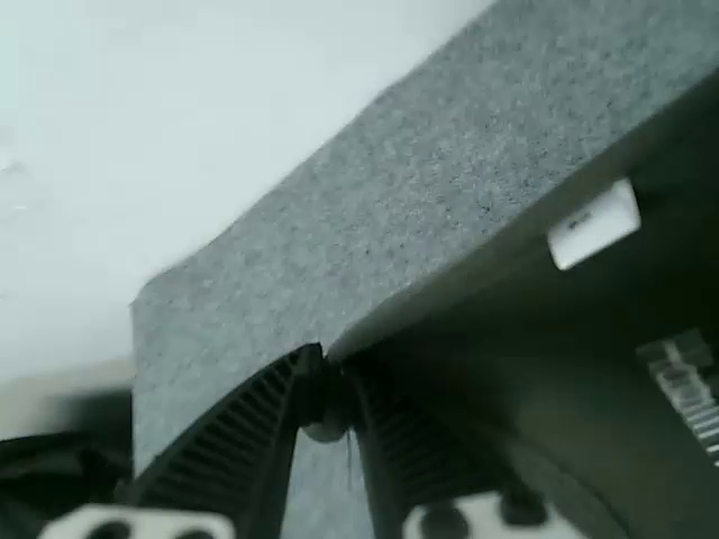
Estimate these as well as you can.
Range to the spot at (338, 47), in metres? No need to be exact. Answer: 0.37
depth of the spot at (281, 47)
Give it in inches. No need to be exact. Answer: 14
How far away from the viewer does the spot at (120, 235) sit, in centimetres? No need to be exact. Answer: 45
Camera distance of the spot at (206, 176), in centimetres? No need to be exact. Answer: 42
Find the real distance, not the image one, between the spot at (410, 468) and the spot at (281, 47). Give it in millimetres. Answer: 327
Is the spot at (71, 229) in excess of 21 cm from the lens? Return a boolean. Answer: true
